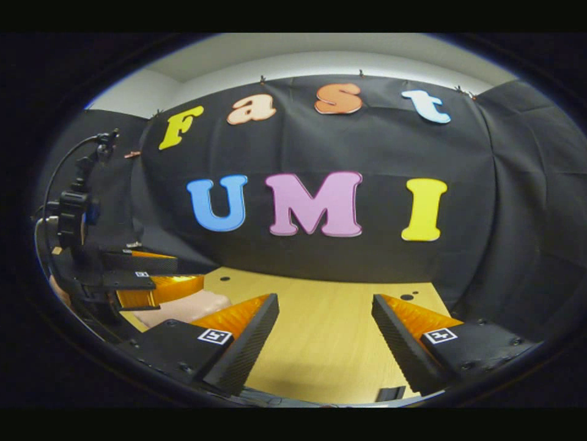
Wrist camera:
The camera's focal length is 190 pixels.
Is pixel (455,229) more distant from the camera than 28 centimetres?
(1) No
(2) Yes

(2) Yes

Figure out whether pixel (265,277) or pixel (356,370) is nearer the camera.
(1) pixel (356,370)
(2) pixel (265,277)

(1) pixel (356,370)

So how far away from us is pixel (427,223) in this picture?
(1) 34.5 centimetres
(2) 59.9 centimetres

(2) 59.9 centimetres

